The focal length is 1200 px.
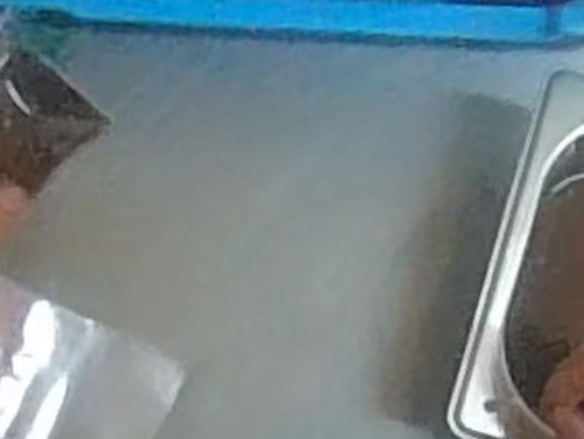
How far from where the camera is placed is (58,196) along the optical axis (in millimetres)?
589

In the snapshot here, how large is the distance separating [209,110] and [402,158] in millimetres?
98

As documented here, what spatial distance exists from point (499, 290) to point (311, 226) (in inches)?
5.12

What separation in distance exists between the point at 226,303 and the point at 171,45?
13.0 centimetres

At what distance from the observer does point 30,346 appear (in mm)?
579

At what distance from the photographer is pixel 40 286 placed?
58.4 centimetres

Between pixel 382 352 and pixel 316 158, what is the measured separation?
0.10 metres

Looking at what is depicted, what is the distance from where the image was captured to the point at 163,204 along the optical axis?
0.59m

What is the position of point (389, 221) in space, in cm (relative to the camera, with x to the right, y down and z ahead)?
(4.8, 0.1, 58.7)

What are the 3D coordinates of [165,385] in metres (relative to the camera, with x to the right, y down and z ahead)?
(-0.061, 0.081, 0.582)

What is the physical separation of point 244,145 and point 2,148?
0.12 meters

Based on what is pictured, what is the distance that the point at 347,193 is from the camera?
59.1 centimetres

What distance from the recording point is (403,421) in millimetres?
568

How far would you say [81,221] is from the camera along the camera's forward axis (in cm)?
59.0

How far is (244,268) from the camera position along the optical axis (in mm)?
593

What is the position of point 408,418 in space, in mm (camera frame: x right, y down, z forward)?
(56, 95, 568)

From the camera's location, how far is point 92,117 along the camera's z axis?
1.951 ft

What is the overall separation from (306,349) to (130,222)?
0.11 meters
